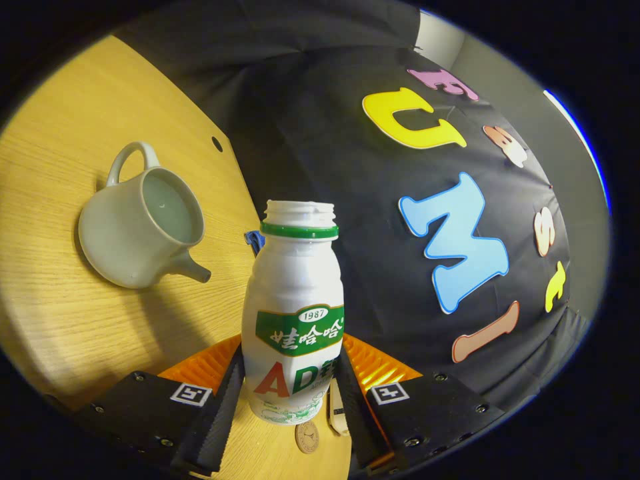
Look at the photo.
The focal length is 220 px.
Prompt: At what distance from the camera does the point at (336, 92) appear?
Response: 49.2 cm

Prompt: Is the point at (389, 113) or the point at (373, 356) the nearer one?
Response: The point at (373, 356)

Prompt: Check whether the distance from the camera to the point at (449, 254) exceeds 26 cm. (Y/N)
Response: Y

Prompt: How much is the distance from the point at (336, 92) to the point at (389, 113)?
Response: 17.0 cm

